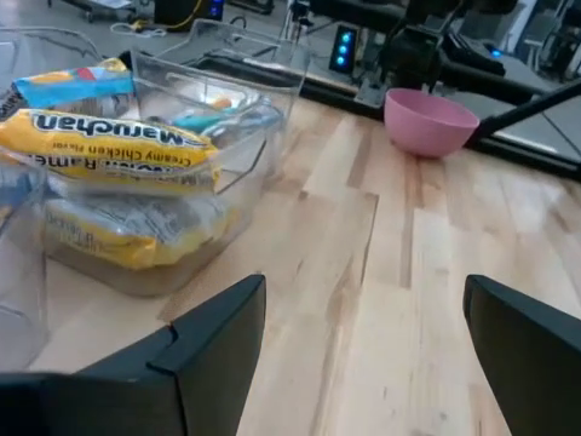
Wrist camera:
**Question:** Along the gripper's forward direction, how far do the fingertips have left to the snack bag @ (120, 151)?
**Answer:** 0.14m

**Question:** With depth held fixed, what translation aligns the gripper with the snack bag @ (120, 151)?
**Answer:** left by 0.14m, then up by 0.01m

